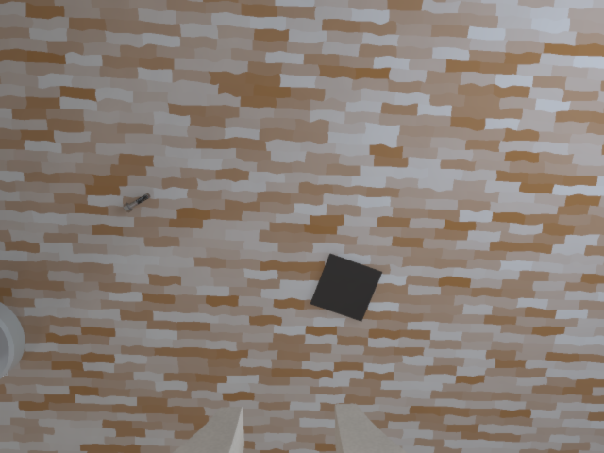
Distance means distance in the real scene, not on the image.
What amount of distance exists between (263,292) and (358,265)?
9.5 cm

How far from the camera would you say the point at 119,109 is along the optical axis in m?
0.39

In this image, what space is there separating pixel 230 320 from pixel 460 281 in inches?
8.98

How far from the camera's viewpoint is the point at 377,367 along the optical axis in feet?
1.46

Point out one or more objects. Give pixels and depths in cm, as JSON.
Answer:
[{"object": "tile", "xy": [345, 287], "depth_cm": 42.2}, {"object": "bolt", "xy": [135, 203], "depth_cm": 39.8}]

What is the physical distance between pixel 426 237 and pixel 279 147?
16.2cm

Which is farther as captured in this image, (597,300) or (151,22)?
(597,300)

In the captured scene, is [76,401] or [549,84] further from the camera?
[76,401]

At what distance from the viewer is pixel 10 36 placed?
1.224ft

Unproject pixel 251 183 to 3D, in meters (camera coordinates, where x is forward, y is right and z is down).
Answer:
(0.402, -0.047, -0.040)

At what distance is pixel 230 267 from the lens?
1.375 feet

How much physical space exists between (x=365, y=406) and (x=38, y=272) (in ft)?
1.15

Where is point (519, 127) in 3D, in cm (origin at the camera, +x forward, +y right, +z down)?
(39.5, 19.7, -8.9)

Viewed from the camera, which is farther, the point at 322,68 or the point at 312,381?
the point at 312,381

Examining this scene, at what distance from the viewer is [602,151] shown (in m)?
0.40

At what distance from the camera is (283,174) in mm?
401

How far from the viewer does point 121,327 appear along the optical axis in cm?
43.1

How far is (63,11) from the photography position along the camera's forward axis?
0.37 meters
